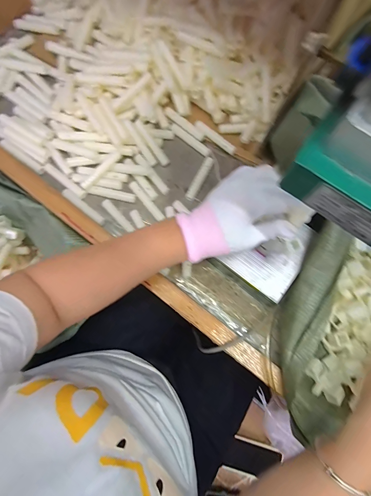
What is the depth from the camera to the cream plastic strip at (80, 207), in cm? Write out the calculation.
Edges: (63, 190), (103, 223)
Real span across the view ≈ 8.1 cm
Span in pixels = √((103 - 63)² + (223 - 190)²) = 52 px
Focal length ≈ 290 px
Distance from the camera = focal length × real span / span in pixels = 290 × 8.1 / 52 = 45.2 cm
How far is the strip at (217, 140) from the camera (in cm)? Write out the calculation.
Edges: (194, 123), (235, 152)
Real span across the view ≈ 8.3 cm
Span in pixels = √((235 - 194)² + (152 - 123)²) = 50 px
Distance from the camera = focal length × real span / span in pixels = 290 × 8.3 / 50 = 48.1 cm
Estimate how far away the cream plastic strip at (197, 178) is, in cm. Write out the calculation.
Edges: (211, 157), (188, 199)
Real span across the view ≈ 7.9 cm
Span in pixels = √((211 - 188)² + (199 - 157)²) = 48 px
Distance from the camera = focal length × real span / span in pixels = 290 × 7.9 / 48 = 47.7 cm
